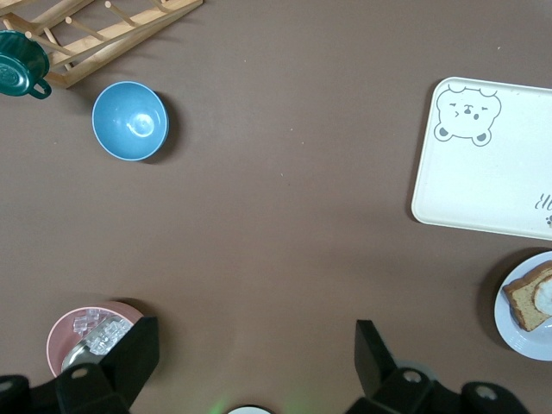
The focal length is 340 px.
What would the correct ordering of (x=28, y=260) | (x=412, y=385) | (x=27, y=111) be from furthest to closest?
1. (x=28, y=260)
2. (x=27, y=111)
3. (x=412, y=385)

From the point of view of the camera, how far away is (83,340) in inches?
25.79

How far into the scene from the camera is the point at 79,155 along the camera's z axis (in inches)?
25.45

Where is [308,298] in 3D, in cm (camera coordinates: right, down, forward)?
(6.0, 17.7, 67.3)

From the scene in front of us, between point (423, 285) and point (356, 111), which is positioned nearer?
point (356, 111)

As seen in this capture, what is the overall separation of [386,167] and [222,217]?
328mm

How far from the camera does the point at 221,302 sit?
2.237 feet

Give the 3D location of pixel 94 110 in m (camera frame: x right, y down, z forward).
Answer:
(-0.321, -0.174, 0.578)

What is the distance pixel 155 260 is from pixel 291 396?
1.331 feet

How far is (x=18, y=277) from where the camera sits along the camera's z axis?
2.269 feet

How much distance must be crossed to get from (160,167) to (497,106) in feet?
2.070

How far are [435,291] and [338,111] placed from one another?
40.1cm

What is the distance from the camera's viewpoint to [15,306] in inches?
27.66

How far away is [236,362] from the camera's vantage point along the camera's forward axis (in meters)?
0.702

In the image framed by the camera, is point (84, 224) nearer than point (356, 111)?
No

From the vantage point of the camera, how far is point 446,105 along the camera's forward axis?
1.968 ft

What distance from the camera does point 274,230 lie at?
65.4cm
